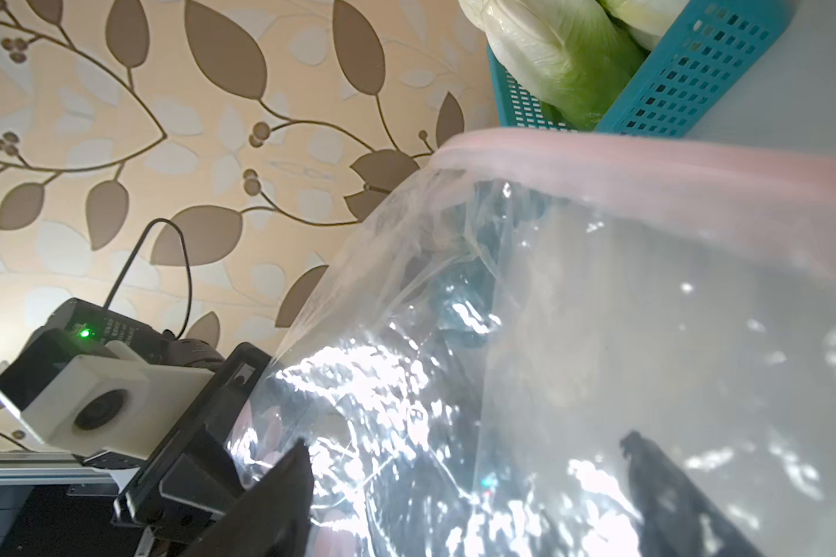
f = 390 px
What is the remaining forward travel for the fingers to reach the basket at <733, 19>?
228 millimetres.

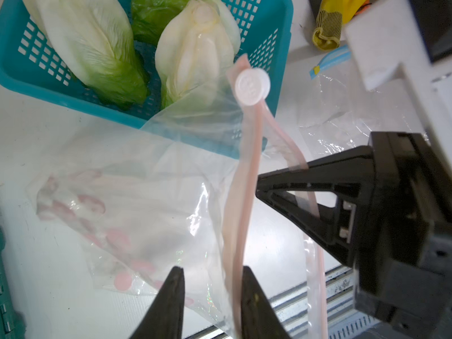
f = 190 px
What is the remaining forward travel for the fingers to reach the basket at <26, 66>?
216 millimetres.

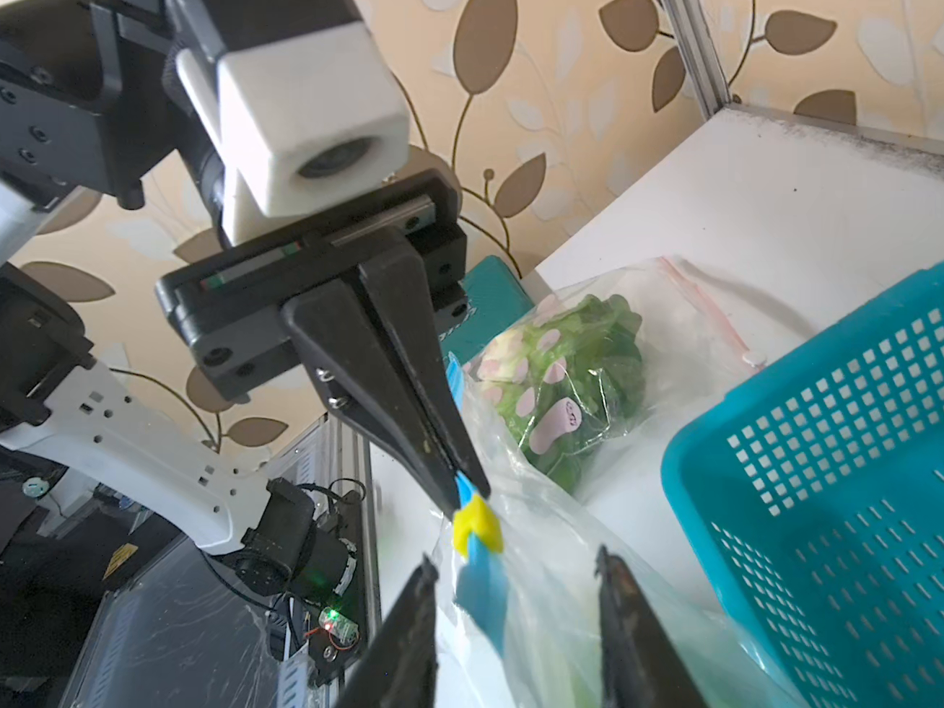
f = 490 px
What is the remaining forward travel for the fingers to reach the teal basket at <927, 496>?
169 millimetres.

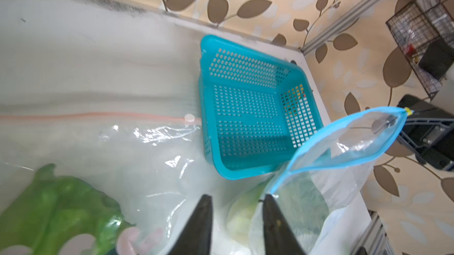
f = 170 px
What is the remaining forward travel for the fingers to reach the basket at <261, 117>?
366 millimetres.

